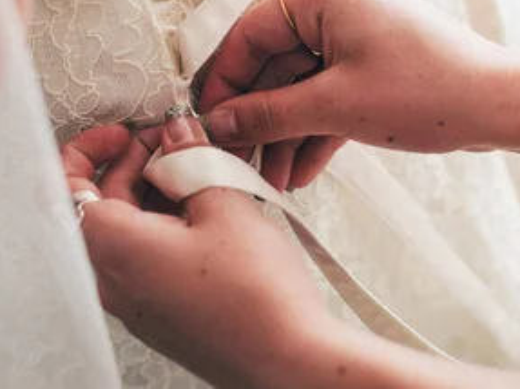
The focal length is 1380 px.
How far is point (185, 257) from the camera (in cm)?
57.0
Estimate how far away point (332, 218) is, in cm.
66.3
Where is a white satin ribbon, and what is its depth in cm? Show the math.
Location: (245, 180)
Opposite edges: (154, 154), (444, 353)
Size in pixels = √((444 − 154)² + (353 − 154)²) = 352 px
True size ≈ 15.0 cm
Depth = focal length × true size / size in pixels = 1380 × 15.0 / 352 = 58.8 cm
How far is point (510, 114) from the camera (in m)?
0.628
